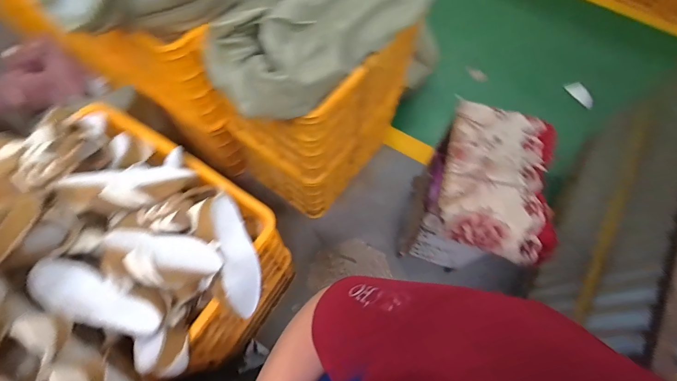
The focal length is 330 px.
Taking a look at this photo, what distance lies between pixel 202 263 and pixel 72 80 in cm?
163.5

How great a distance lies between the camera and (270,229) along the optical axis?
0.761 meters

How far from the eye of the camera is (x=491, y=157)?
938 millimetres

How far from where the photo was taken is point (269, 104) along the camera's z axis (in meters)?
0.804

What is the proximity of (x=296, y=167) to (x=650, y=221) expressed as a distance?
0.960 metres

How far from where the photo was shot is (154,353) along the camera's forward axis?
0.589 meters

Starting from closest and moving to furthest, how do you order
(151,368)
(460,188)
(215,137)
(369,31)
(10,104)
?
1. (151,368)
2. (460,188)
3. (369,31)
4. (215,137)
5. (10,104)

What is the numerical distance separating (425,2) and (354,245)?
92.1cm

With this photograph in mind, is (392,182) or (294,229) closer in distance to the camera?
(294,229)

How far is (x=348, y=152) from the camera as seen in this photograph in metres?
1.170

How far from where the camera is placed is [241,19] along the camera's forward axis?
30.70 inches

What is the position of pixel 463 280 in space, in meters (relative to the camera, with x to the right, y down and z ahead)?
(0.532, 0.383, 1.403)

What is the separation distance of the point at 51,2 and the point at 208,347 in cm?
88.9

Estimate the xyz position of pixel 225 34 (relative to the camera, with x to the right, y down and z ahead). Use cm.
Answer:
(-26.9, -37.1, 78.6)

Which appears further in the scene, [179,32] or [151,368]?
[179,32]

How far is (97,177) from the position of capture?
701mm

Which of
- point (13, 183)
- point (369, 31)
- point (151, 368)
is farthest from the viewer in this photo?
point (369, 31)

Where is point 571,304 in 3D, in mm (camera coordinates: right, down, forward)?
(657, 320, 931)

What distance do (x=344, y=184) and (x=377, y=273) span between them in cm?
42.4

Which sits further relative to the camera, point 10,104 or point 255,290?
point 10,104

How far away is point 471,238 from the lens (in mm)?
858

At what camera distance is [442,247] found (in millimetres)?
1124

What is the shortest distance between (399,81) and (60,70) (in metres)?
1.643
